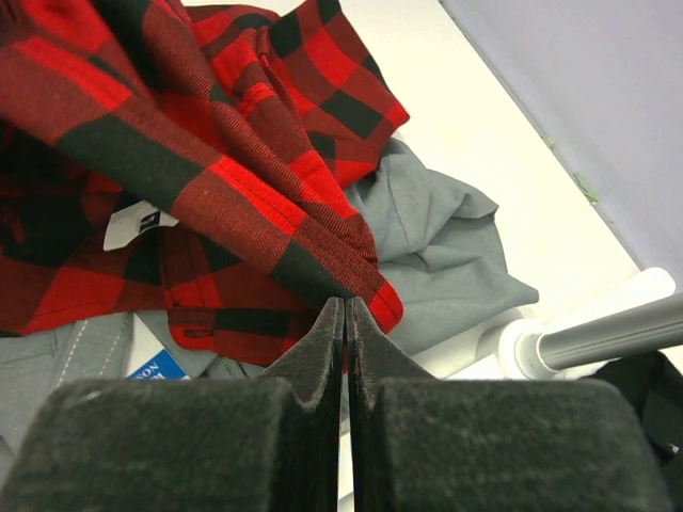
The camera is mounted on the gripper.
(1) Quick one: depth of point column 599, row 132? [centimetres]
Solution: 43.0 centimetres
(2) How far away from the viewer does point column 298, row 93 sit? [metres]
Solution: 0.282 metres
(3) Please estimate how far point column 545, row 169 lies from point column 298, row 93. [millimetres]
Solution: 277 millimetres
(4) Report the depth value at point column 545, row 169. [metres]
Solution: 0.426 metres
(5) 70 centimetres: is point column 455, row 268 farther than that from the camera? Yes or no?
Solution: no
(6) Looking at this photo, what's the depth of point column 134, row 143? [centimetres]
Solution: 14.4 centimetres
